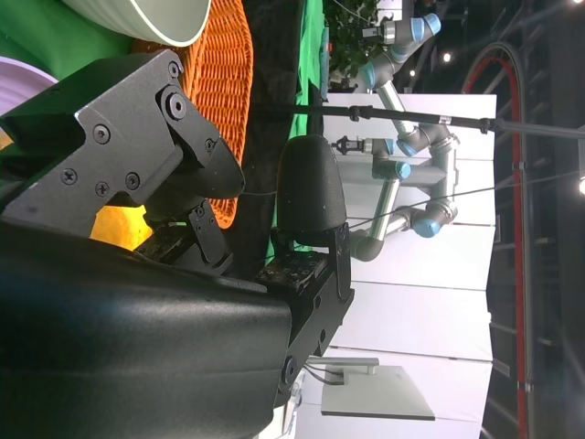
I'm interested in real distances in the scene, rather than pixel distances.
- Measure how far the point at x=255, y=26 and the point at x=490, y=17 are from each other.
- It's about 4.85 m.
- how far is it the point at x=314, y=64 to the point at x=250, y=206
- Straight line: 0.73 m.
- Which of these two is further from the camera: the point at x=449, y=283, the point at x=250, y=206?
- The more distant is the point at x=449, y=283.
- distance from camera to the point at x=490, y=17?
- 4.53 m from the camera.
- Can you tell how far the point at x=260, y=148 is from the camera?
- That's 0.97 m.
